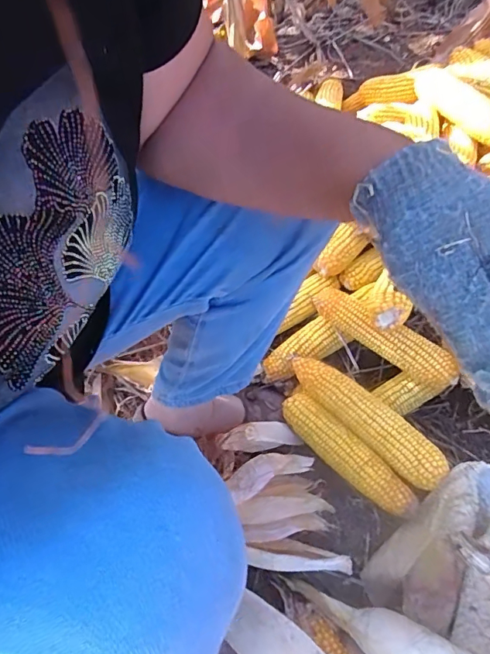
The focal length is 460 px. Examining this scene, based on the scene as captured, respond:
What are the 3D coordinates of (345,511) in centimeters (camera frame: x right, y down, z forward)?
(13.0, 23.8, 59.5)

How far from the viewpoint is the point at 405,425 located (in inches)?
23.78

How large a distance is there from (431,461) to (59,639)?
51.7cm

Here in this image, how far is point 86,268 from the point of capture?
269mm

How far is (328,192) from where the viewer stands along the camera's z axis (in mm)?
291

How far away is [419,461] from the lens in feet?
1.90

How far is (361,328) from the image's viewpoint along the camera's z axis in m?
0.65

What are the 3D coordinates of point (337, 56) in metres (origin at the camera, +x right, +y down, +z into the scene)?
(0.223, -0.658, 1.137)

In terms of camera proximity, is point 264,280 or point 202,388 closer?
point 264,280

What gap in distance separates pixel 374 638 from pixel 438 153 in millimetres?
474

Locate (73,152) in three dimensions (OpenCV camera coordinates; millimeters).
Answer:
(-88, -90, 233)

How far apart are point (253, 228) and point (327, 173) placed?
100 mm

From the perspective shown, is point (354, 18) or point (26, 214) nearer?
point (26, 214)

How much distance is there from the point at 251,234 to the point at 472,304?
203 millimetres

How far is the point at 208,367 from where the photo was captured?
54.5 centimetres

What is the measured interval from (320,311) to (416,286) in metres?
0.45

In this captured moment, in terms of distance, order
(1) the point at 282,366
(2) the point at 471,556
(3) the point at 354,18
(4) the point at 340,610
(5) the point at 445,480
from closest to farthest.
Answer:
1. (2) the point at 471,556
2. (4) the point at 340,610
3. (5) the point at 445,480
4. (1) the point at 282,366
5. (3) the point at 354,18

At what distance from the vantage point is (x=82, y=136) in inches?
9.29

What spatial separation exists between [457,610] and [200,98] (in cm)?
55.7

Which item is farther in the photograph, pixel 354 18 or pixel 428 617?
pixel 354 18

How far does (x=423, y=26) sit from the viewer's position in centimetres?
122.2

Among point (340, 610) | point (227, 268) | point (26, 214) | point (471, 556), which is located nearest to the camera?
point (26, 214)

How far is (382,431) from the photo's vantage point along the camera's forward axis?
23.77 inches
